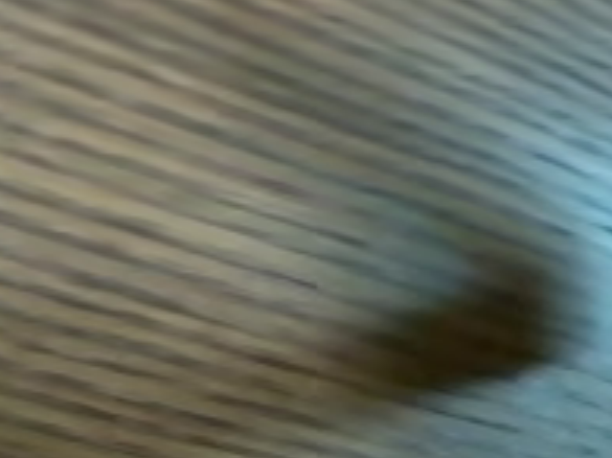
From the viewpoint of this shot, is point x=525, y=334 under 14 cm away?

yes

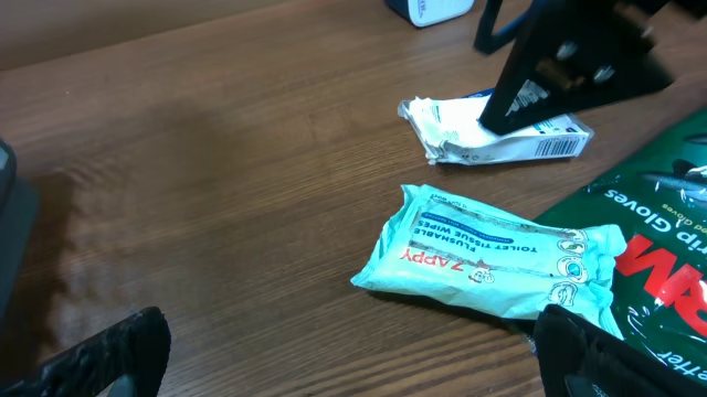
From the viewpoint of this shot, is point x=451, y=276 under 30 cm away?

yes

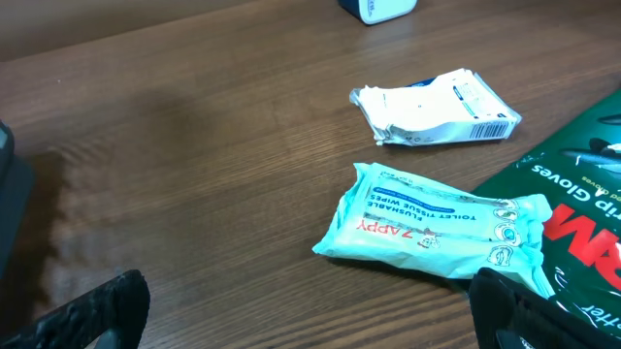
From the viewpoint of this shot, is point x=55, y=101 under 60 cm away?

yes

